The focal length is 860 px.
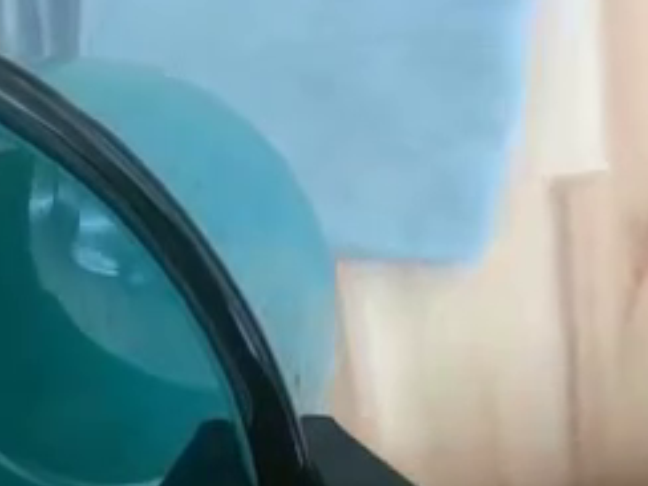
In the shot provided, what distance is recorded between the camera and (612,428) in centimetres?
33.5

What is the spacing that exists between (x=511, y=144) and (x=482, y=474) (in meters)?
0.120

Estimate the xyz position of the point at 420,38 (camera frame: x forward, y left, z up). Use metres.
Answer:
(0.267, -0.027, 0.060)

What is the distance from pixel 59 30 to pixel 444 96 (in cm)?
11.6

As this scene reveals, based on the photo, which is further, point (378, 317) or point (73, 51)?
point (378, 317)

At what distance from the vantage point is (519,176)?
304 mm

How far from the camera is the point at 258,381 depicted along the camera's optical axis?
86 mm

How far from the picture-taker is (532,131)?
0.989ft

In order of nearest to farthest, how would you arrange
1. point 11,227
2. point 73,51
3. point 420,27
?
point 11,227 < point 73,51 < point 420,27

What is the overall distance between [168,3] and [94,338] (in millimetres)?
119

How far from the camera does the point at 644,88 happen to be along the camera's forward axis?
1.009 feet

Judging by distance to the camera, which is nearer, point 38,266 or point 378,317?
point 38,266

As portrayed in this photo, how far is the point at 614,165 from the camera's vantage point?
311 millimetres

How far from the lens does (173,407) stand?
0.165m

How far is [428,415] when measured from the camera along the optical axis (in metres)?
0.316

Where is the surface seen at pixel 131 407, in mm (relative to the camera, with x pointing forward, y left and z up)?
(166, 38, -32)

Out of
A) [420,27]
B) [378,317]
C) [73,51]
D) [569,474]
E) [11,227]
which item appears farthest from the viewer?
[569,474]

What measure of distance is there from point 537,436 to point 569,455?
1.5cm

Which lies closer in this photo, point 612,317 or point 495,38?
point 495,38

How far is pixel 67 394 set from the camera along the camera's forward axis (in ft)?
0.544

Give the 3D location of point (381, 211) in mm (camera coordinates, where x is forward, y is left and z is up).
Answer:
(269, -16, 9)

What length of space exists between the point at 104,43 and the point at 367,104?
0.260ft
